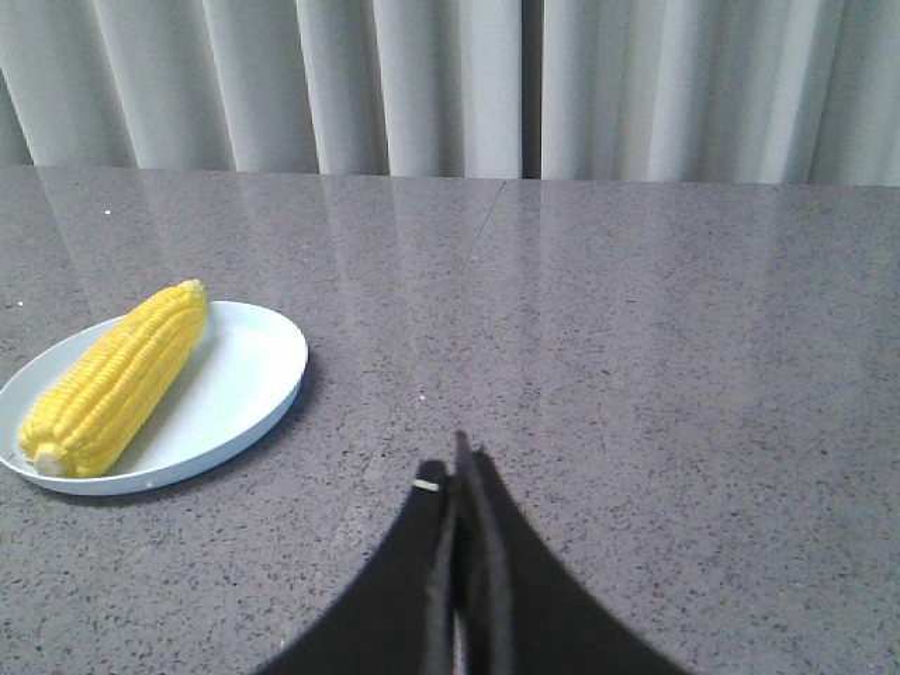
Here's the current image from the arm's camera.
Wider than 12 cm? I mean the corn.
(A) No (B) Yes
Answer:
A
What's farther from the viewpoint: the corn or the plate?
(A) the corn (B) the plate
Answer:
B
